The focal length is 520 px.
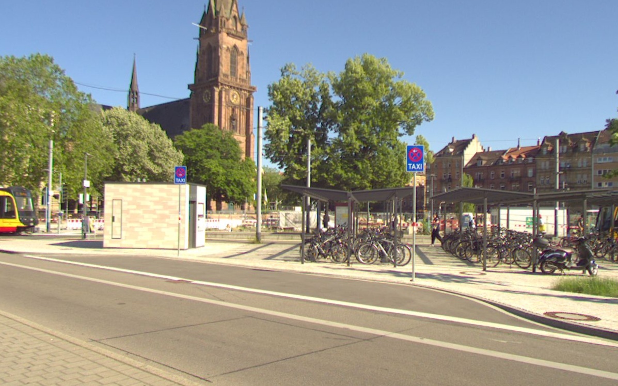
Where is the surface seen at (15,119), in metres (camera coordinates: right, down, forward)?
(-33.75, -8.17, 59.69)

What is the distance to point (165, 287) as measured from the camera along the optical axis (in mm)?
11380

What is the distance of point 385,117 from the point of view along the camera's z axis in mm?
60031

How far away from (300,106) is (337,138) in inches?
394

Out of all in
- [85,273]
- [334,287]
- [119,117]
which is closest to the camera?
[334,287]

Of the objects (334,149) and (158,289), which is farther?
(334,149)

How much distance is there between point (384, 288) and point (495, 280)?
14.3 feet

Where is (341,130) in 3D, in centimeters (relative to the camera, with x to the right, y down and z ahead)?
(423, -797, 6737)

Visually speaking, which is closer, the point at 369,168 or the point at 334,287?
the point at 334,287

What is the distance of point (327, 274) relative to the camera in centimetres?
1370

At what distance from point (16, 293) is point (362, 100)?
2112 inches

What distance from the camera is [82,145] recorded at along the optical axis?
64.8 metres

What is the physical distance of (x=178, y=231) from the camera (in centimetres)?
2210

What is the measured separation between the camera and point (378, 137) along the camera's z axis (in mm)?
58678

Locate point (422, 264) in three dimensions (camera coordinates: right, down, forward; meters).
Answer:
(3.95, 2.43, 17.83)

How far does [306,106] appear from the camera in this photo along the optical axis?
65.9 metres

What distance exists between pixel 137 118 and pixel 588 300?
7480 centimetres

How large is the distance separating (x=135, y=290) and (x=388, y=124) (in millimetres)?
54800

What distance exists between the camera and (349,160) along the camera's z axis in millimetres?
61492

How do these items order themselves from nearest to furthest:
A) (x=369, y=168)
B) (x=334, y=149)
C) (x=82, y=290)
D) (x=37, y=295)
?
(x=37, y=295) → (x=82, y=290) → (x=334, y=149) → (x=369, y=168)

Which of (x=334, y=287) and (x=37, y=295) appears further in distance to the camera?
(x=334, y=287)

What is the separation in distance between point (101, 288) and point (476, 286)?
27.6 ft

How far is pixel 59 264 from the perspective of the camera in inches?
651
